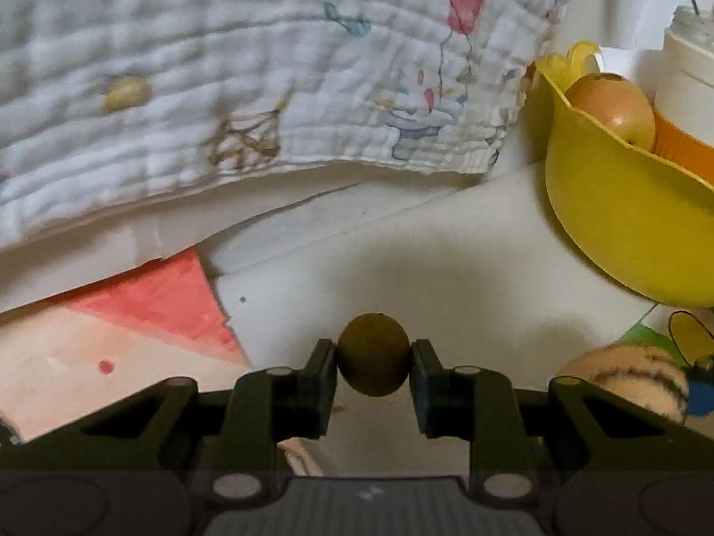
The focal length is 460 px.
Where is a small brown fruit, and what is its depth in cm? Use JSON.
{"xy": [373, 355], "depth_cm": 14.4}
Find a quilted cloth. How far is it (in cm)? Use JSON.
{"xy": [182, 27], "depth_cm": 12.5}
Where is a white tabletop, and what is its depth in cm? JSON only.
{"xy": [431, 257], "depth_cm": 25.3}
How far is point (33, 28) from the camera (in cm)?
9.4
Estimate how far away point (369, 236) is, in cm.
25.7
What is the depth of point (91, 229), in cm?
15.4
